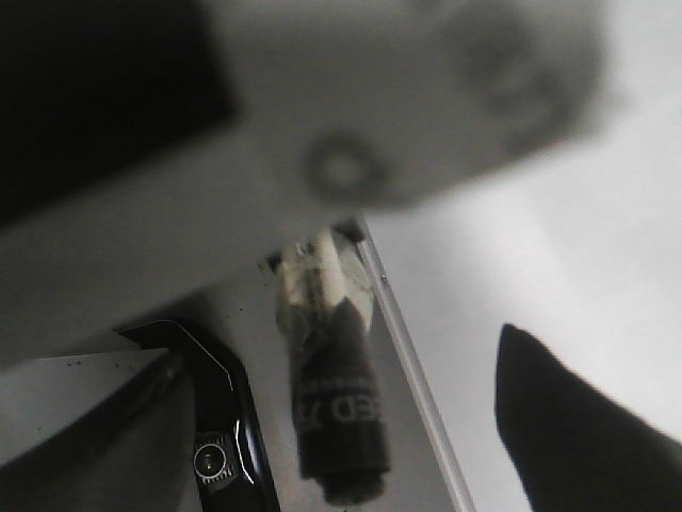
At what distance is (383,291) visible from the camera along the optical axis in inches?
16.13

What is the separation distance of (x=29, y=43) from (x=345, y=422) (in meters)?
0.101

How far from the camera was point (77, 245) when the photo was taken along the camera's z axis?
134 mm

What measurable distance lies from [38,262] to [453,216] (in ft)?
0.868

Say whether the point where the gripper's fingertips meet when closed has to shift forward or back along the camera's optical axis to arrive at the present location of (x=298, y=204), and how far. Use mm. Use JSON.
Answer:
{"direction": "forward", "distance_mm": 39}

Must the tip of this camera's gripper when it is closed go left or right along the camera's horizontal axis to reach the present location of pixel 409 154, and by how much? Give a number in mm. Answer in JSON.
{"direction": "right", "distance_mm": 20}

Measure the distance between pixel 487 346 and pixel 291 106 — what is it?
25.0cm

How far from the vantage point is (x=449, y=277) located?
1.168ft

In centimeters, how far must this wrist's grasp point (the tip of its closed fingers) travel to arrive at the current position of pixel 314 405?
0.9

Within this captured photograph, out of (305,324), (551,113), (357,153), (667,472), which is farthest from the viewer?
(551,113)

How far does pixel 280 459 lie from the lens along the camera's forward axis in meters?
1.010

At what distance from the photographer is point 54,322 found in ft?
0.488

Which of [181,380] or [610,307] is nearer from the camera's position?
[181,380]

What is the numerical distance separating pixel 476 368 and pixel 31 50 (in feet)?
1.004

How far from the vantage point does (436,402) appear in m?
0.374

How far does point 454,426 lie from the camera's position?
362 mm

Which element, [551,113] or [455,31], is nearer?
[455,31]

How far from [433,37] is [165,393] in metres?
0.108

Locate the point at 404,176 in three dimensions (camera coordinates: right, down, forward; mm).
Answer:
(22, -22, 171)

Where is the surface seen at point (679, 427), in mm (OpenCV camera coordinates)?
(162, 87, 250)

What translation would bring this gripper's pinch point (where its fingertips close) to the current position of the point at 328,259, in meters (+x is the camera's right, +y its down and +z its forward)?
(-0.005, -0.028, 0.028)

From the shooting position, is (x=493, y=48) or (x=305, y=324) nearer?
(x=305, y=324)

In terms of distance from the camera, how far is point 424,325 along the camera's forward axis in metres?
0.378

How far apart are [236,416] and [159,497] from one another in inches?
35.42

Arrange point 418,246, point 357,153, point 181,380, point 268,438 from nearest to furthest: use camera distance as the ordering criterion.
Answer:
point 181,380
point 357,153
point 418,246
point 268,438

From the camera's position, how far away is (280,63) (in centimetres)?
12.4

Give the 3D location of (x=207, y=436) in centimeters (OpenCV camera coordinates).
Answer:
(-21.5, 31.8, 87.0)
